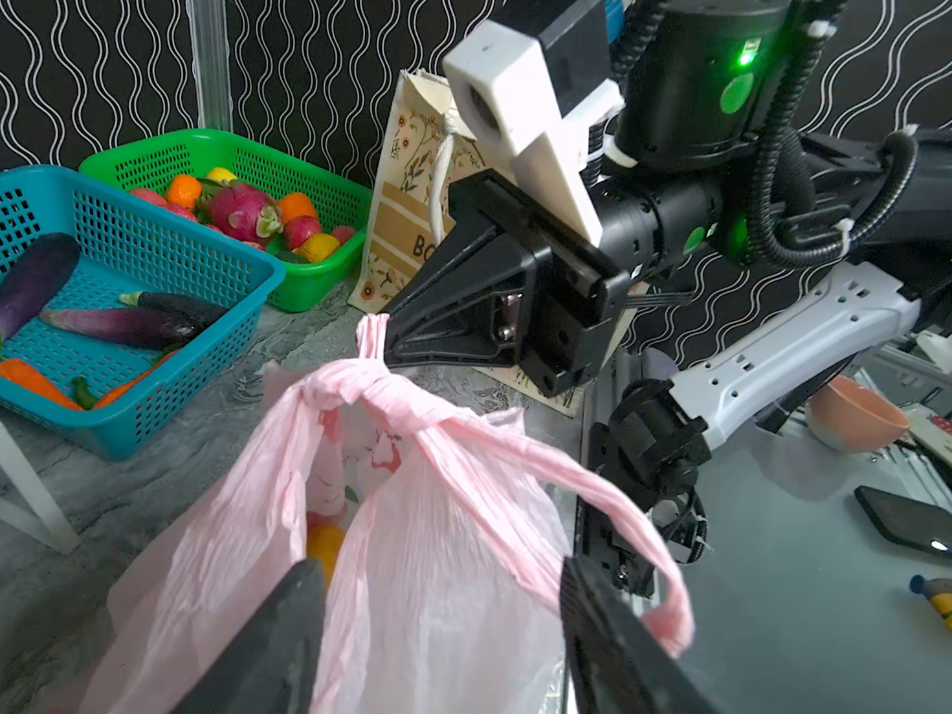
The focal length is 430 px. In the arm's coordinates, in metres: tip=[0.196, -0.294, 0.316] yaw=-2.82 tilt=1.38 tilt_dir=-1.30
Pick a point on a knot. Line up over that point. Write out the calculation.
Knot: pixel (345, 386)
Where the gripper would land: below the picture
Offset right in the picture ~ -0.029 m
Offset up in the picture ~ 0.060 m
Picture right, in the arm's axes = (cos(yaw), sin(yaw)) = (cos(-2.82), sin(-2.82)) = (-0.949, -0.316)
Picture up, in the arm's axes = (-sin(yaw), cos(yaw)) = (0.316, -0.949)
Move = offset right * picture right + offset up * picture up = -0.029 * (-0.949, -0.316) + 0.060 * (0.316, -0.949) = (0.046, -0.048) m
New position = tip + move = (0.196, -0.294) + (0.046, -0.048) = (0.242, -0.342) m
Length of the move = sqrt(0.046**2 + (-0.048)**2) = 0.066 m
Lined up already (within 0.02 m)? 0.066 >= 0.02, so no
